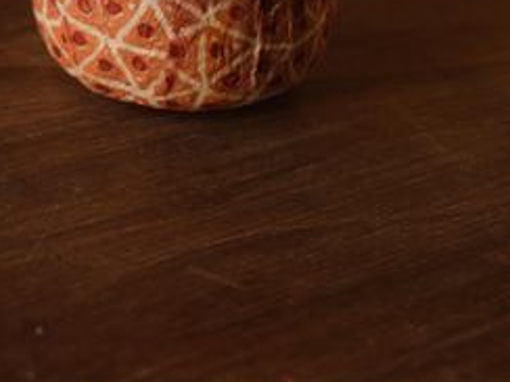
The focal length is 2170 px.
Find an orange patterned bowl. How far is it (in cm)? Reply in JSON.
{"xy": [180, 28], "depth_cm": 79.1}
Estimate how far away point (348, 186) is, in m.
0.779
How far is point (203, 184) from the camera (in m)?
0.774
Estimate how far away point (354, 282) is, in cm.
72.1
